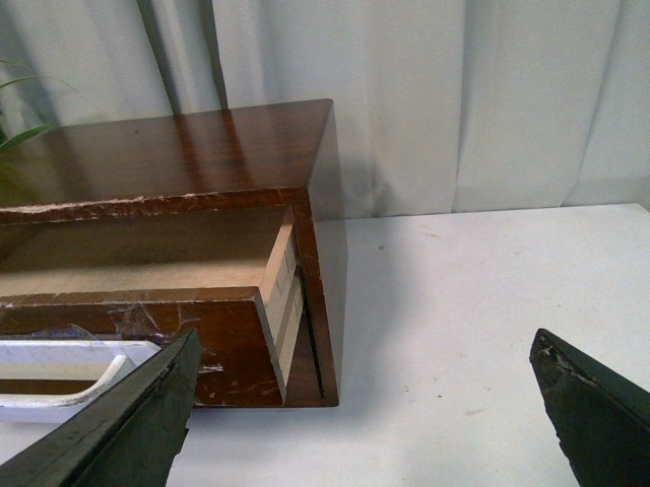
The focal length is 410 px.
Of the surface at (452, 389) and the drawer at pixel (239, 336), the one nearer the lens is the drawer at pixel (239, 336).
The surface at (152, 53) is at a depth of 52.6 cm.
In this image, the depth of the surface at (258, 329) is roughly 19.8 cm.
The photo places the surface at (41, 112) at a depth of 59.1 cm.
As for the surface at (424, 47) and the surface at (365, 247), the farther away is the surface at (365, 247).
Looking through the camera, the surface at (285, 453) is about 33.2 cm away.
